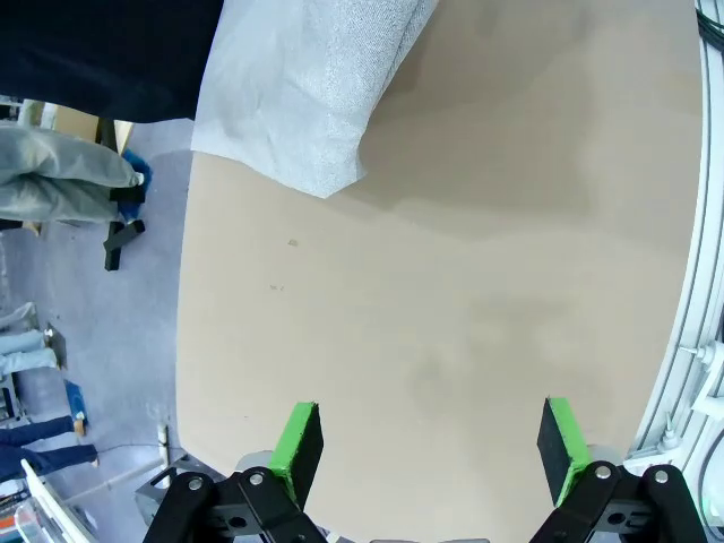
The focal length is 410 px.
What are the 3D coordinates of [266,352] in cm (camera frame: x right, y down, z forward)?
(-11.7, 9.3, 48.9)

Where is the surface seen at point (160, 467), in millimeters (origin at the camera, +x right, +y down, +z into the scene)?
(-1141, 1084, 1949)

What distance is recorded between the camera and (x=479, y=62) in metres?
0.345

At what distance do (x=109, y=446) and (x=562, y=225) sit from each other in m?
2.999

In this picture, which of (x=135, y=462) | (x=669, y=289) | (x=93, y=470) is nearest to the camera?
(x=669, y=289)

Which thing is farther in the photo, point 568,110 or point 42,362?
point 42,362

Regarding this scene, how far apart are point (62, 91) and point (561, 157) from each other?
23.56 inches

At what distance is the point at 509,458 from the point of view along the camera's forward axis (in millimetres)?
374

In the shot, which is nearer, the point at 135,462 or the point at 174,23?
the point at 174,23

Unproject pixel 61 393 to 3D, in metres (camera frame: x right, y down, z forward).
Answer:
(-2.386, 0.927, 2.542)

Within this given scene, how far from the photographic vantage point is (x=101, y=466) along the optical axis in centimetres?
240.9

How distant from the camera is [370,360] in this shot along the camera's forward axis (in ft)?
1.407

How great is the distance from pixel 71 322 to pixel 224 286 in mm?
2553

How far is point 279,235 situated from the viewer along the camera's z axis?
461 millimetres

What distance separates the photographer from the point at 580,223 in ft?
1.069

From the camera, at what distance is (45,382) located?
2689 mm

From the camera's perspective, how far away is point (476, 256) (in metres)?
0.370

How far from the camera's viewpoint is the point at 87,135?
1.982m

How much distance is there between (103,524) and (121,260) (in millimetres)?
2542

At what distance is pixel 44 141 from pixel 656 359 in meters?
2.103

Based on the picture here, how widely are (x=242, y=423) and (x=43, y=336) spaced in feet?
9.735

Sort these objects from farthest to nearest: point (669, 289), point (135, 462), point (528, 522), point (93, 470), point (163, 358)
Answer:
1. point (93, 470)
2. point (135, 462)
3. point (163, 358)
4. point (528, 522)
5. point (669, 289)

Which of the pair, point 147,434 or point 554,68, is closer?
point 554,68
